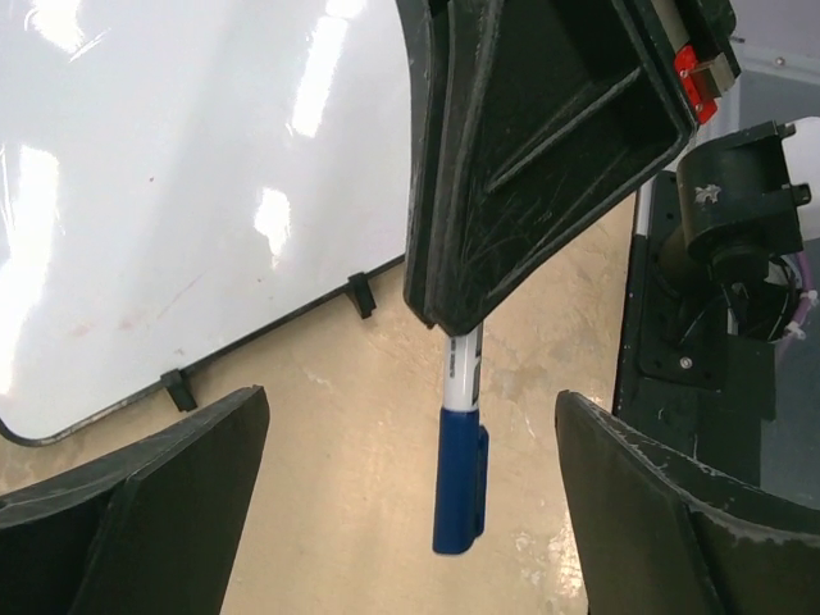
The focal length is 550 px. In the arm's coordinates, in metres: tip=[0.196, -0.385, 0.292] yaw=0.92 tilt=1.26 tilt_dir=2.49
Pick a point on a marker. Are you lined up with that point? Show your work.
Marker: at (464, 436)
Where the gripper would land if it went straight down: (416, 500)
Error right in the picture: about 0.014 m
Error up in the picture: about -0.009 m (measured in the arm's xy plane; from this camera angle, the point appears above the landing spot)
Picture right, in the arm's axes = (cos(yaw), sin(yaw)) = (cos(0.92), sin(0.92)) = (0.606, 0.796)
Picture up, in the arm's axes = (-sin(yaw), cos(yaw)) = (-0.796, 0.606)
Move = error right * picture right + error up * picture up = 0.014 * (0.606, 0.796) + (-0.009) * (-0.796, 0.606) = (0.016, 0.006) m
Goal = tip + move = (0.196, -0.385) + (0.016, 0.006) = (0.212, -0.379) m
Distance to move = sqrt(0.016^2 + 0.006^2) = 0.017 m
Lined up (within 0.02 m)? 0.017 < 0.02, so yes
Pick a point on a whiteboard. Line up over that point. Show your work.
Whiteboard: at (147, 167)
Where the gripper would land if it went straight down: (416, 500)
Error right in the picture: about -0.187 m
Error up in the picture: about 0.204 m
Picture right, in the arm's axes = (cos(yaw), sin(yaw)) = (cos(0.92), sin(0.92)) = (0.606, 0.796)
Picture up, in the arm's axes = (-sin(yaw), cos(yaw)) = (-0.796, 0.606)
Move = error right * picture right + error up * picture up = -0.187 * (0.606, 0.796) + 0.204 * (-0.796, 0.606) = (-0.276, -0.025) m
Goal = tip + move = (0.196, -0.385) + (-0.276, -0.025) = (-0.080, -0.410) m
Distance to move = sqrt((-0.276)^2 + (-0.025)^2) = 0.277 m
Lined up before the move (within 0.02 m)? 0.277 >= 0.02, so no
